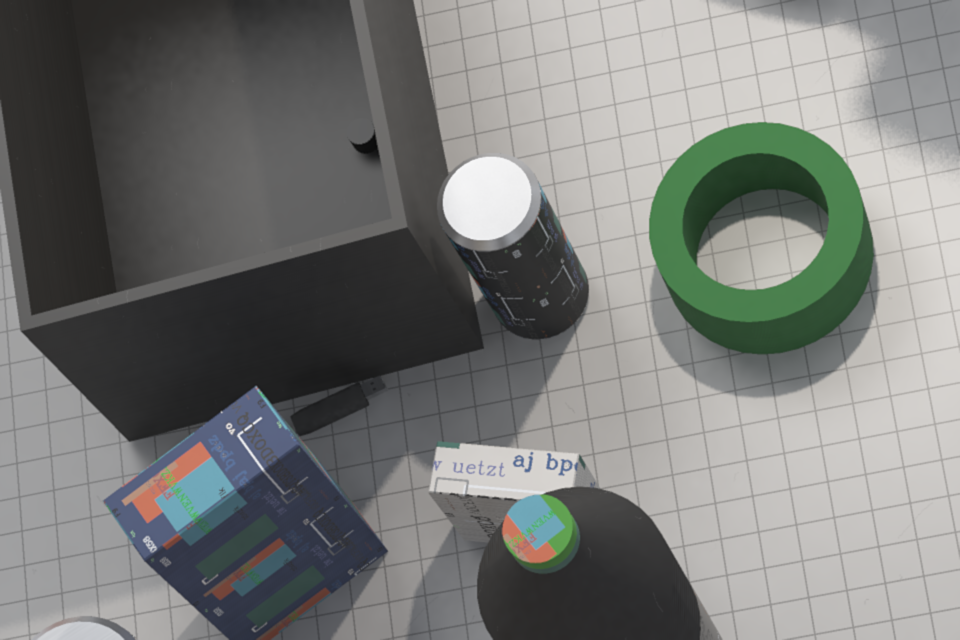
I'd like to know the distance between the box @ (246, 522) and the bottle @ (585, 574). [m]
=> 0.25
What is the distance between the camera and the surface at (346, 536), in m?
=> 1.69
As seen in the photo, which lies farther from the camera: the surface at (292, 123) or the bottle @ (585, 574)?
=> surface at (292, 123)
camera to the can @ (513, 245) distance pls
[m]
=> 1.64
